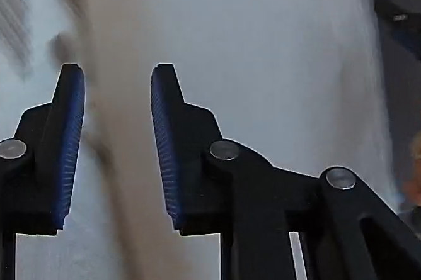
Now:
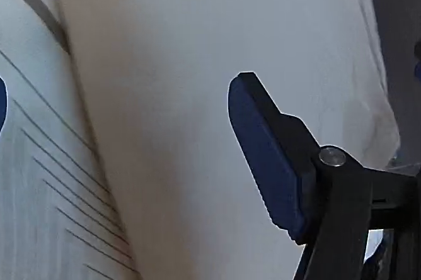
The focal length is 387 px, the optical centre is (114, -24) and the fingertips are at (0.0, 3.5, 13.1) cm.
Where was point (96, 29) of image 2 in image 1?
[136, 156]
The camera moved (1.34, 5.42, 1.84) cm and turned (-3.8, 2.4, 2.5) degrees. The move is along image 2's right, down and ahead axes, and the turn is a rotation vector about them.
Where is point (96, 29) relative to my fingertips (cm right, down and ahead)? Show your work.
Match in image 1: (136, 156)
Lens distortion: too large to triangulate
Estimated depth ≈ 15.5 cm
Right of the camera = (x - centre x) · depth / focal length = (96 - 114) · 15.5 / 387 = -0.7 cm
Down from the camera = (y - centre y) · depth / focal length = (29 - (-24)) · 15.5 / 387 = 2.1 cm
From the fingertips = (right, down, depth) - fingertips = (-0.7, 2.1, 15.5) - (0.0, 3.5, 13.1) = (-0.7, -1.4, 2.4) cm
Between the fingers? no
